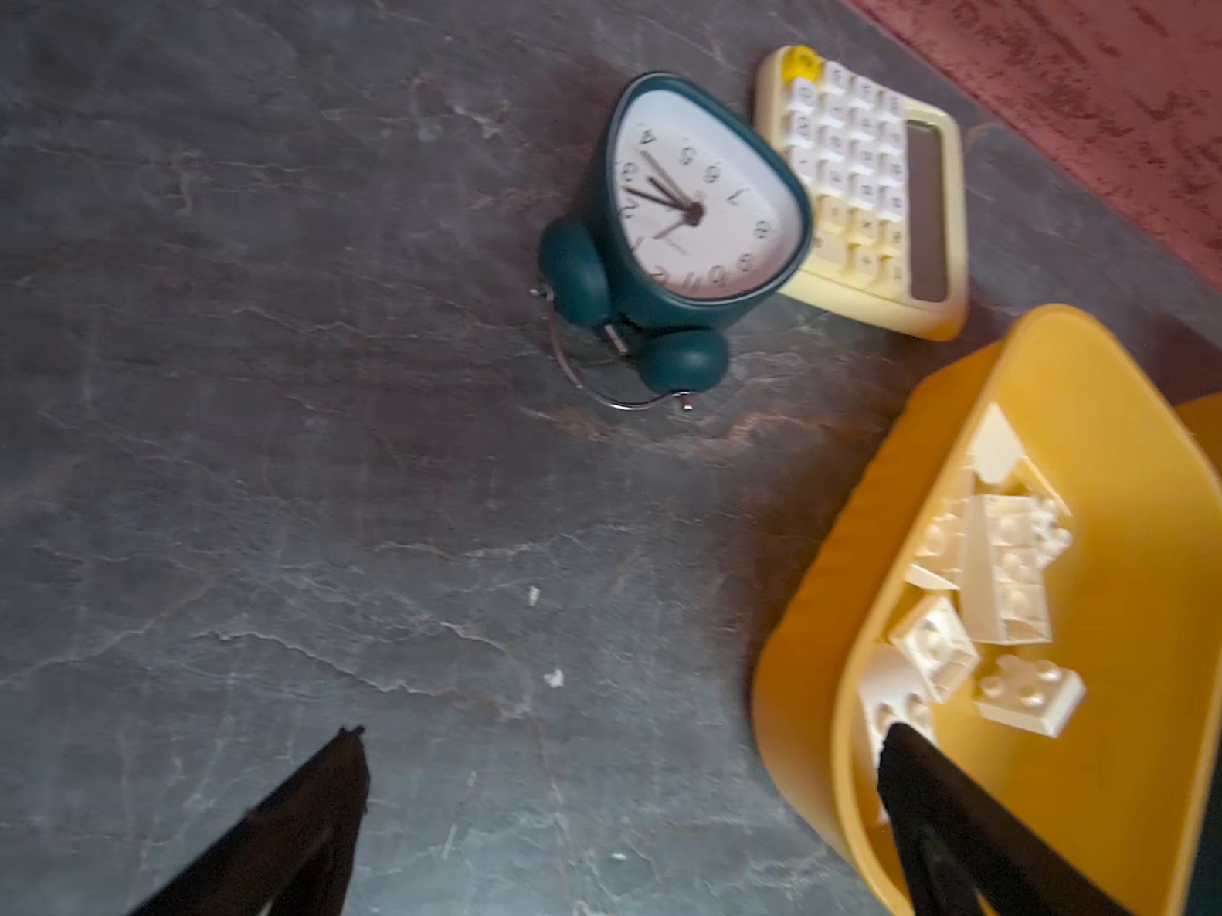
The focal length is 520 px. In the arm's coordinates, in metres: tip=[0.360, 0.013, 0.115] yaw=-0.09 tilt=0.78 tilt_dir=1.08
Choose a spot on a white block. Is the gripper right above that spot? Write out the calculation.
White block: pixel (1033, 697)
Going straight down, the gripper lands at: (525, 674)
Error right in the image ≈ 0.219 m
Error up in the image ≈ -0.016 m
Image right, in the arm's axes = (cos(yaw), sin(yaw)) = (cos(-0.09), sin(-0.09)) = (0.996, -0.090)
Image up, in the arm's axes = (-sin(yaw), cos(yaw)) = (0.090, 0.996)
Move = error right * image right + error up * image up = 0.219 * (0.996, -0.090) + (-0.016) * (0.090, 0.996) = (0.217, -0.036) m
Target = tip + move = (0.360, 0.013) + (0.217, -0.036) = (0.577, -0.023) m
Length of the move = sqrt(0.217^2 + (-0.036)^2) = 0.220 m
Lined up (within 0.02 m)? 0.220 >= 0.02, so no
